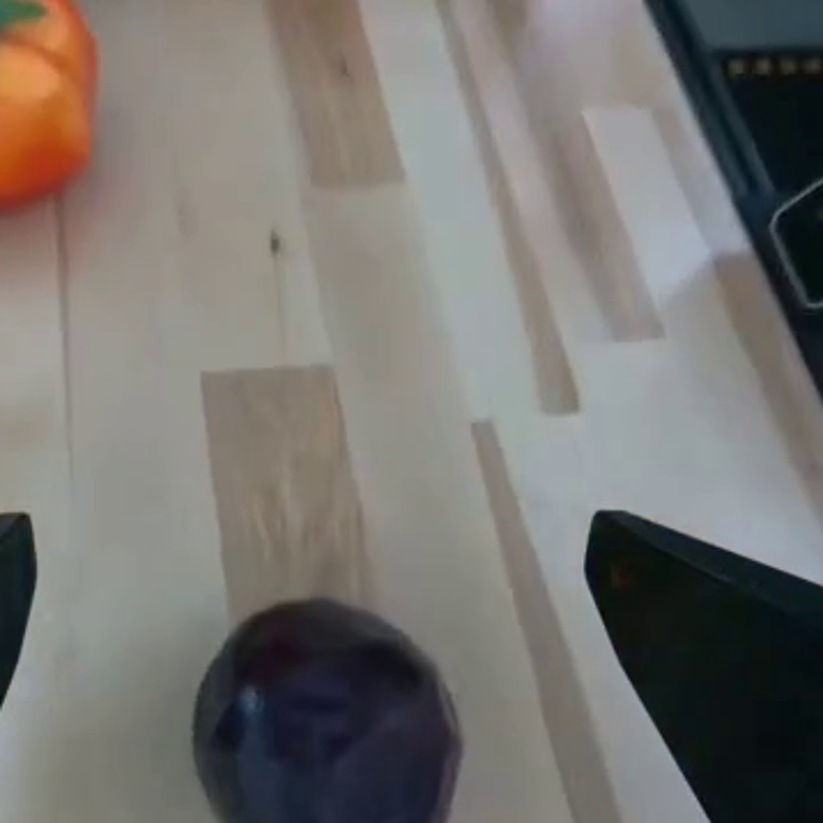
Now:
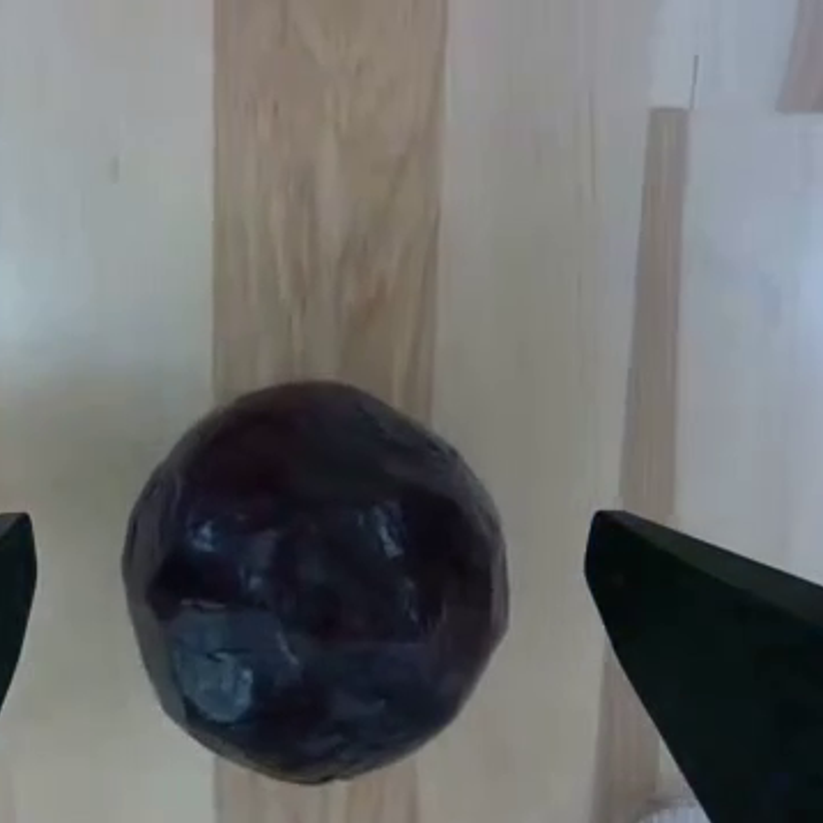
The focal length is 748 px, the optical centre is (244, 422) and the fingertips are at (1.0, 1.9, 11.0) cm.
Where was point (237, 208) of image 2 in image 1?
[233, 503]
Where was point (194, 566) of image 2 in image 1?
[245, 714]
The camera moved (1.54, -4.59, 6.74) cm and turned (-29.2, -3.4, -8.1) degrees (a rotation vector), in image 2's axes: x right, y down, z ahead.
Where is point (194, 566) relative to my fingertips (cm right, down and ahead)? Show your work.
In image 1: (245, 714)
Lens distortion: small
With the camera's turn undone = (245, 714) rotated by (29.2, 3.4, 8.1) degrees = (277, 320)
Parallax in y = 320 - 566 = -246 px
Pixels from centre = 320 - 422 = -102 px
Depth = (focal length * move down - pixels from centre * move ahead) / parallax = (748 * (-4.59) - (-102) * 6.74) / (-246) = (-3433.32 - (-687.48)) / (-246) = -2745.84 / (-246) = 11.2 cm
Right of the camera = (x - centre x) * depth / focal length = (194 - 244) * 11.2 / 748 = -0.7 cm
Down from the camera = (y - centre y) * depth / focal length = (566 - 422) * 11.2 / 748 = 2.2 cm
Offset = (right, down, depth) - fingertips = (-0.7, 2.2, 11.2) - (1.0, 1.9, 11.0) = (-1.7, 0.3, 0.2) cm
Between the fingers? yes
